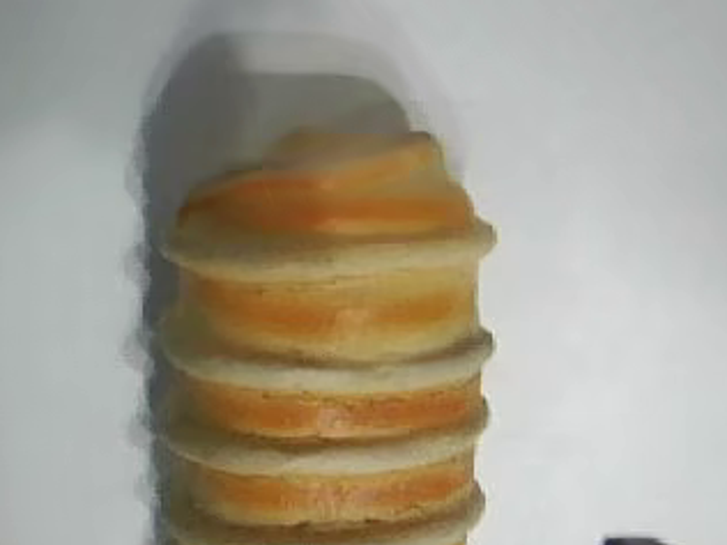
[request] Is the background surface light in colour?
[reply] Yes, it is
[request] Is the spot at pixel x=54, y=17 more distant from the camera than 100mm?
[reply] yep
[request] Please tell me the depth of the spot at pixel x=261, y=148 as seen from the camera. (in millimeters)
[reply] 225mm
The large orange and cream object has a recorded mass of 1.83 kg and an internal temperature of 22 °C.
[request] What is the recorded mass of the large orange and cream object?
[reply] The recorded mass of the object is 1.83 kg.
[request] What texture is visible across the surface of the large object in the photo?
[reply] Raised horizontal ridges
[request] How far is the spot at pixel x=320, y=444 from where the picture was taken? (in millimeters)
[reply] 189mm
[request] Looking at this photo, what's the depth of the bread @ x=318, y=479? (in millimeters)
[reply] 191mm
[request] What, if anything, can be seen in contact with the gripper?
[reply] No contact is visible
